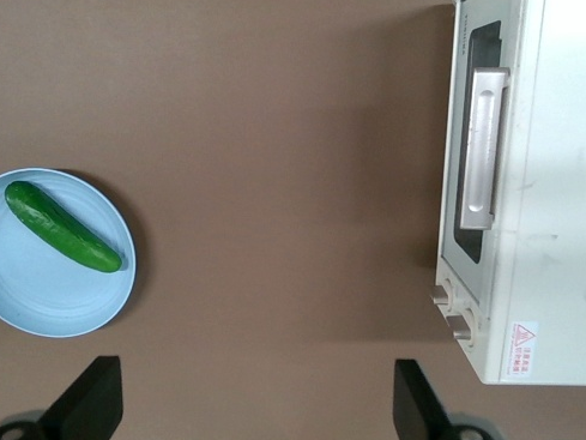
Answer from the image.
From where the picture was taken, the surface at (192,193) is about 57.9 cm away.
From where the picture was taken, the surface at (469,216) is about 39.1 cm away.
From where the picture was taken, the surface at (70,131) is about 55.7 cm away.
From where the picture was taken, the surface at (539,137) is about 35.4 cm away.
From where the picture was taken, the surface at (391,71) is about 53.7 cm away.
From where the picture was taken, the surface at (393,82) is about 54.1 cm away.
